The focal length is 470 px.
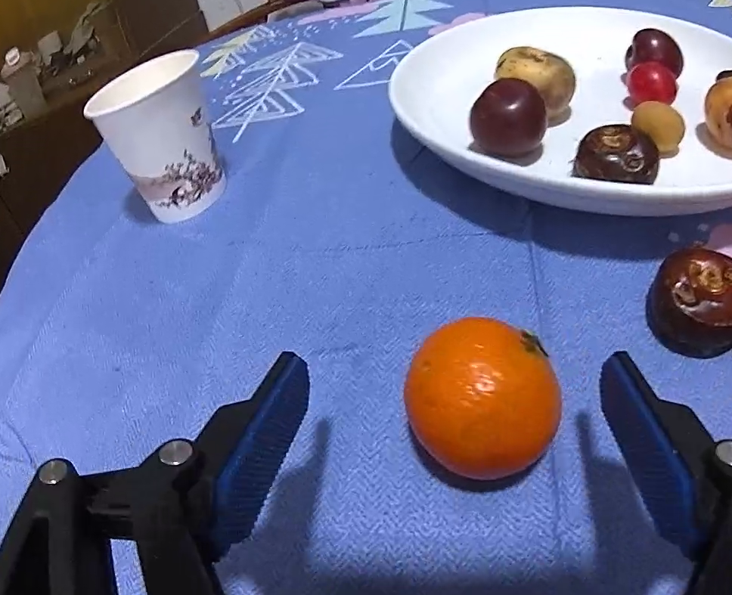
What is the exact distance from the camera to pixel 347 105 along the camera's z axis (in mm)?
311

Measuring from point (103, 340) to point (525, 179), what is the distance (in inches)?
8.16

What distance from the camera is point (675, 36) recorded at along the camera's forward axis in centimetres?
24.8

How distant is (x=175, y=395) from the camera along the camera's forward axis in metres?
0.177

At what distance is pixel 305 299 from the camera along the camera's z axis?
7.74 inches

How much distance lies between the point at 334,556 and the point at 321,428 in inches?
1.79

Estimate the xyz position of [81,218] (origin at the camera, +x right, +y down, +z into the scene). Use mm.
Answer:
(-208, -48, 287)

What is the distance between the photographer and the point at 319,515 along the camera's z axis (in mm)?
135

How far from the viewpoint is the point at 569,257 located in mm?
177

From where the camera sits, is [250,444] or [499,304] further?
[499,304]

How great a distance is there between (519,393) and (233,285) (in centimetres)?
14.6

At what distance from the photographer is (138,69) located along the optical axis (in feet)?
0.789

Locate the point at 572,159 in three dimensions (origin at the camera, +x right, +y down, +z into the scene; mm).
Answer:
(101, -67, 206)

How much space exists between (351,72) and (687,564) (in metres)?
0.384

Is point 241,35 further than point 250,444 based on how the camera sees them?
Yes

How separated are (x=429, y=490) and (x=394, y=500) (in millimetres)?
11

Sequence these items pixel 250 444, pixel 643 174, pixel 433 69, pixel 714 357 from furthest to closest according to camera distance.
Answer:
pixel 433 69 > pixel 643 174 > pixel 714 357 > pixel 250 444

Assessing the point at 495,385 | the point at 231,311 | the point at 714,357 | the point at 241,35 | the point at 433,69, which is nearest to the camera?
the point at 495,385

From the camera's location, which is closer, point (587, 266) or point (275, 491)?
point (275, 491)

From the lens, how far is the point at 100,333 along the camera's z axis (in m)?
0.209

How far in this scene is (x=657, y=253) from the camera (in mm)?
167

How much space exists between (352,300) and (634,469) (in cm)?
12.9

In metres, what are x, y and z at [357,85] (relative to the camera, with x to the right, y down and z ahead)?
(-0.011, -0.160, 0.331)
